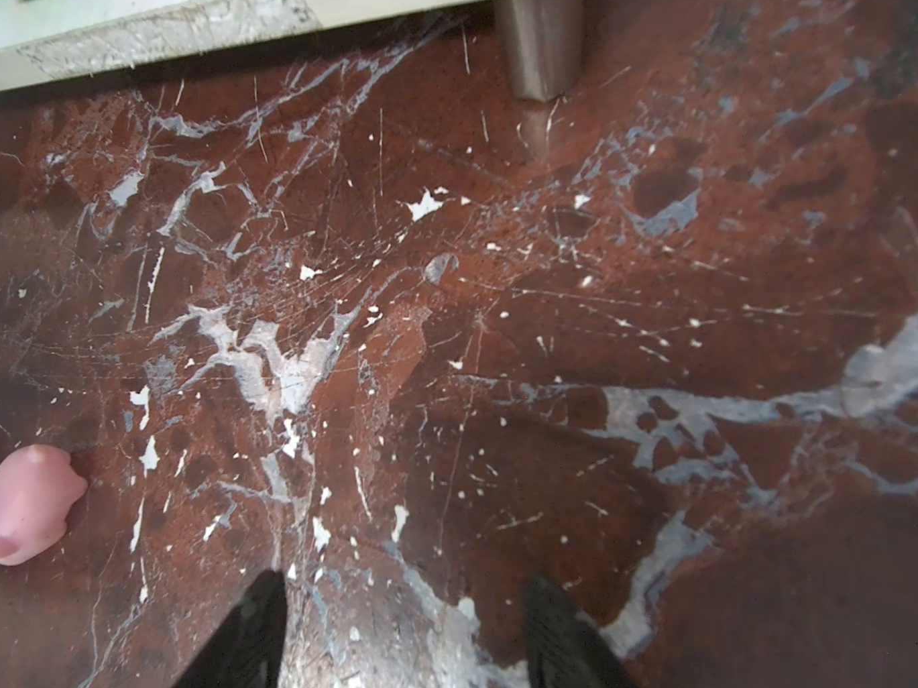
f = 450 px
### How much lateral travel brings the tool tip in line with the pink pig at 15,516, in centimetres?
left: 14

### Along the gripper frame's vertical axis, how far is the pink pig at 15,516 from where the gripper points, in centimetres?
down: 5

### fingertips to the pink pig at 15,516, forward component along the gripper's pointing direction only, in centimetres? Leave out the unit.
6

